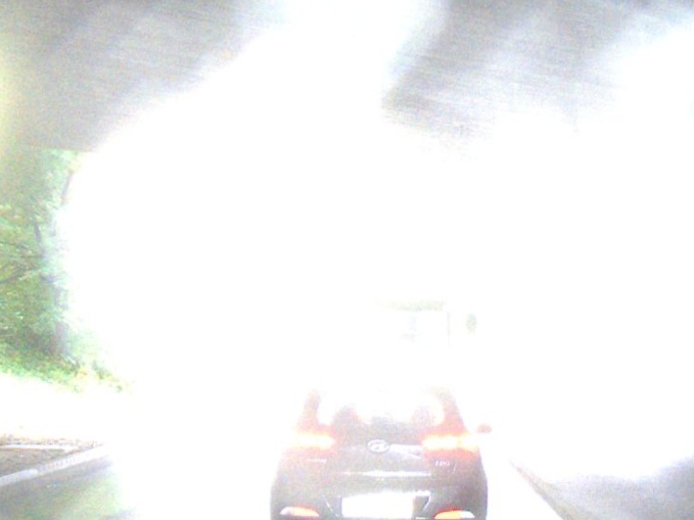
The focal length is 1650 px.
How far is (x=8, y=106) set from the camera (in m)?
26.2

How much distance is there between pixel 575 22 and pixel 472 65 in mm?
2639

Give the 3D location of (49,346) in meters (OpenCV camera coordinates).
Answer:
(-7.23, 2.03, 40.47)

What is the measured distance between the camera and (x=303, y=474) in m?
12.1

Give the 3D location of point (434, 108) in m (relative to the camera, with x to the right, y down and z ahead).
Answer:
(1.36, -2.21, 25.54)

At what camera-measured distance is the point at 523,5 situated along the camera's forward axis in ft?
64.5

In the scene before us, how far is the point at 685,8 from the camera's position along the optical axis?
1971 cm

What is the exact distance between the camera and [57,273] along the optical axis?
3622 centimetres

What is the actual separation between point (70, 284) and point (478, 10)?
1808cm

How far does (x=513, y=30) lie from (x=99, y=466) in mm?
8964

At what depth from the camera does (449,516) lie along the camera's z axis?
12.1 meters

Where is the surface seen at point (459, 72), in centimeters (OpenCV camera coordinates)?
(157, -249, 2308)

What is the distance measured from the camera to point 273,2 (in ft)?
65.4

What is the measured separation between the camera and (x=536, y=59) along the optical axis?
72.8 feet

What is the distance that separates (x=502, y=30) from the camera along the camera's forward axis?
20.7 metres
